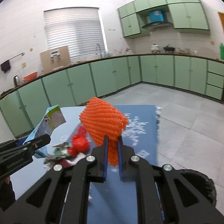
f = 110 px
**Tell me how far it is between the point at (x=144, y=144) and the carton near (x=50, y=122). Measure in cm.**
It comes to 24.8 centimetres.

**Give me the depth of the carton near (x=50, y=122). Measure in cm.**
18.8 centimetres.

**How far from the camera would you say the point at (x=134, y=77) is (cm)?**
Maybe 242.2 centimetres.

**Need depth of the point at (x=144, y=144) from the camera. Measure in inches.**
11.1 inches or so.

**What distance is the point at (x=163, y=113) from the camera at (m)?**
Looks like 1.270 metres.

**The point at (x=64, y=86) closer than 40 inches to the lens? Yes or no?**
No

